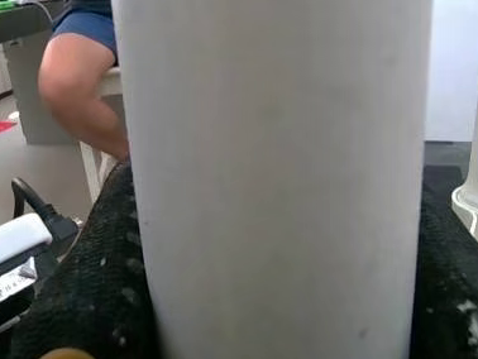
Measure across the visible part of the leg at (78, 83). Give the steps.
Actual size ≈ 22.2 cm
Endpoints: (71, 33), (88, 143)
Size in the image = √((88 - 71)² + (143 - 33)²) = 111 px
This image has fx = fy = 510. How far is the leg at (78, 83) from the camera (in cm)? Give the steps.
Distance from the camera = focal length × actual size / size in the image = 510 × 22.2 / 111 = 102.0 cm
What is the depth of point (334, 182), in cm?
5.3
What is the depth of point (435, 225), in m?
0.066
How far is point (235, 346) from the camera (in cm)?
5.6
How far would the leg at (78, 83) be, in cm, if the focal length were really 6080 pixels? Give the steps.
Distance from the camera = focal length × actual size / size in the image = 6080 × 22.2 / 111 = 1216.0 cm
